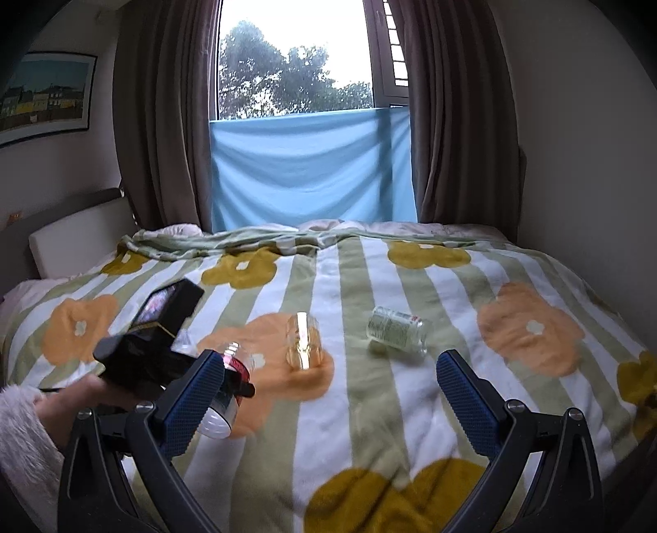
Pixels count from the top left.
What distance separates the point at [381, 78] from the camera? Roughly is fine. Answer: 97 centimetres
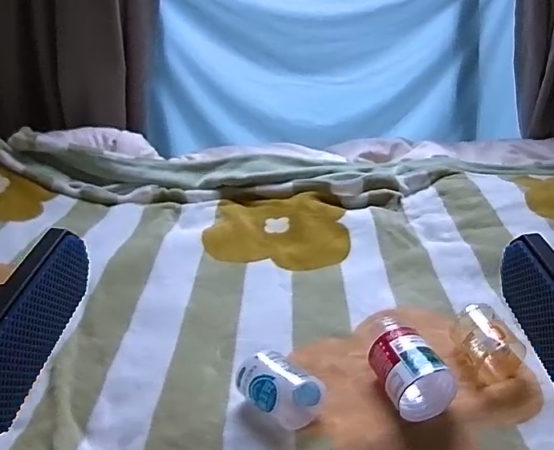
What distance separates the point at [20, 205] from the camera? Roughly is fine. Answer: 82 centimetres
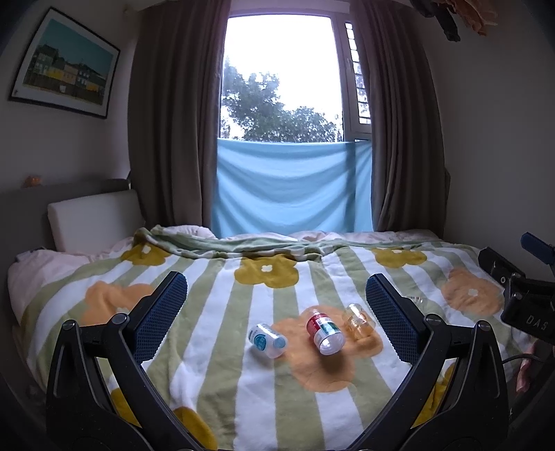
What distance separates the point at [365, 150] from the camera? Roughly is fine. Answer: 134 centimetres
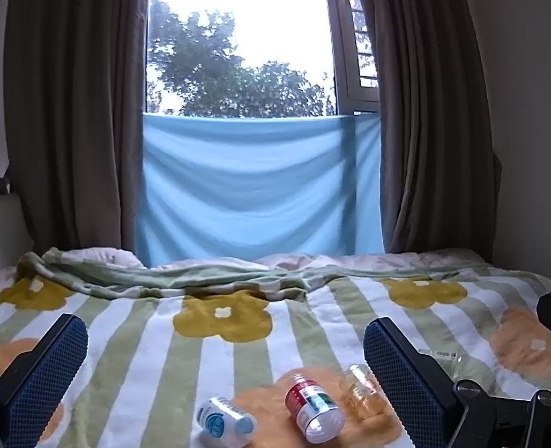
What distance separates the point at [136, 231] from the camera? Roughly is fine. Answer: 128 centimetres
